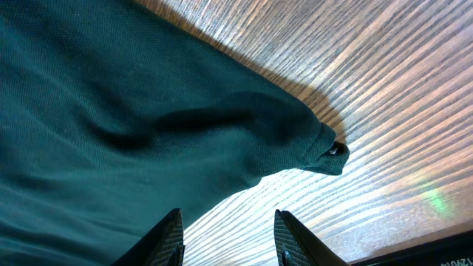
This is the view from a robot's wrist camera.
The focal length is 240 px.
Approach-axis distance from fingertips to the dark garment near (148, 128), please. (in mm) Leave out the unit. 48
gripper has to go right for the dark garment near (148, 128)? Nope.
